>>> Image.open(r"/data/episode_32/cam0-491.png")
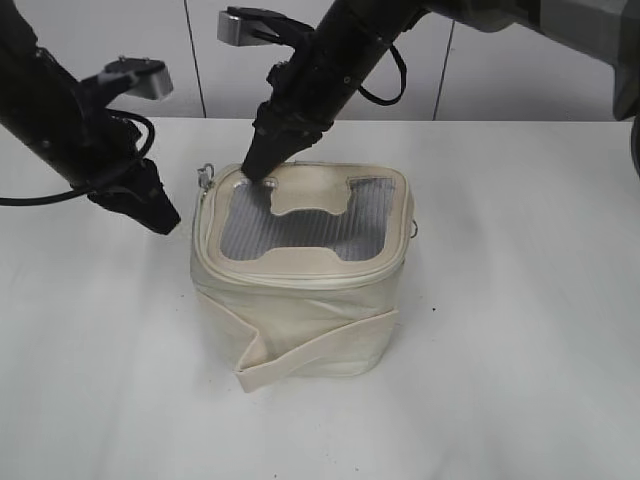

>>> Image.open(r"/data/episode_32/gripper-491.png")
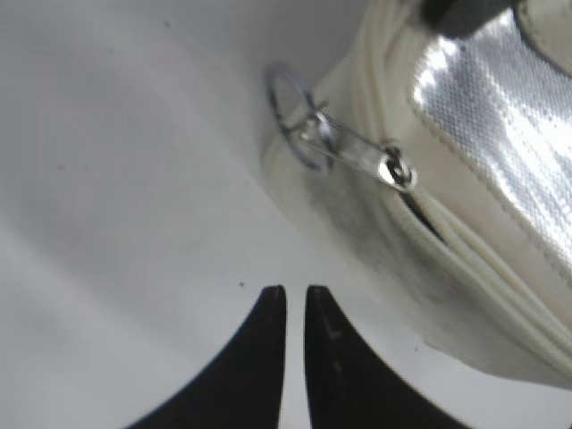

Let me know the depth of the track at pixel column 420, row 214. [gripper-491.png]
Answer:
approx. 10.5 cm
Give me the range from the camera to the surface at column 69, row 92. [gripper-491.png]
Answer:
approx. 21.3 cm
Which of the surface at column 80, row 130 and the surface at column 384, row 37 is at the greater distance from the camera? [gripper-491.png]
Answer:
the surface at column 80, row 130
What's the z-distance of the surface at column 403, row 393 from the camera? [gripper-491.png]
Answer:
approx. 7.1 cm
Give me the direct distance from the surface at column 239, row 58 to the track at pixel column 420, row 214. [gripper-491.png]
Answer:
approx. 16.1 cm
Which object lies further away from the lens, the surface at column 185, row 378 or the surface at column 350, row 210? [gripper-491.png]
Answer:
the surface at column 185, row 378
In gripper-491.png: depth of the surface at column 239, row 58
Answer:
approx. 23.4 cm
